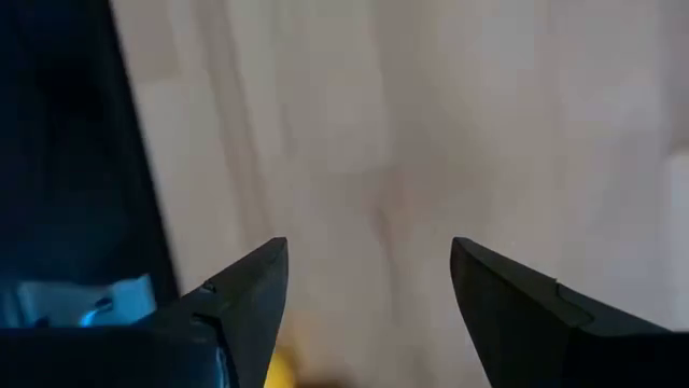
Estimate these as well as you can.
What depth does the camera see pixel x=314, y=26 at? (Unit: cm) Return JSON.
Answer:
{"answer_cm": 22}
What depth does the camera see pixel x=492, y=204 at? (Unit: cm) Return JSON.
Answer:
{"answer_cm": 21}
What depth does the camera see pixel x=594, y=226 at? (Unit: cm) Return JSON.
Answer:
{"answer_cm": 19}
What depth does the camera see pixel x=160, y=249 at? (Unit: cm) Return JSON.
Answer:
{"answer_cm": 28}
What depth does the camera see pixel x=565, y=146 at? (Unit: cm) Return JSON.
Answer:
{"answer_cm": 19}
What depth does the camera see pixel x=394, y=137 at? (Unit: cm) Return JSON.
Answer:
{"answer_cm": 22}
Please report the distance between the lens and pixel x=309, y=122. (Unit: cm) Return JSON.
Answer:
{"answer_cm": 23}
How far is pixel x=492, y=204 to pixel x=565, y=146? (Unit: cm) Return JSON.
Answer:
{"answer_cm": 5}
